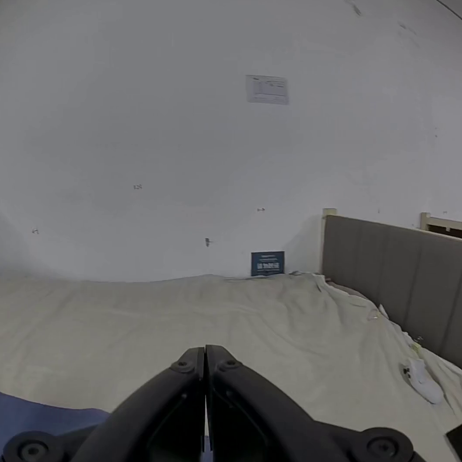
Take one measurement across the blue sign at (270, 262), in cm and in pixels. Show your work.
True size ≈ 17.6 cm
Opposite edges: (251, 264), (284, 262)
Apparent size = √((284 - 251)² + (264 - 262)²) = 33 px
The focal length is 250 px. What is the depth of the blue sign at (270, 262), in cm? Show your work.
Distance = focal length × true size / apparent size = 250 × 17.6 / 33 = 133.3 cm
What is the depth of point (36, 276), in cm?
120.7
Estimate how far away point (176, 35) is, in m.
1.011
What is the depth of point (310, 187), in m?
1.186
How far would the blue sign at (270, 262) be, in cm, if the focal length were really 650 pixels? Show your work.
Distance = focal length × true size / apparent size = 650 × 17.6 / 33 = 346.7 cm
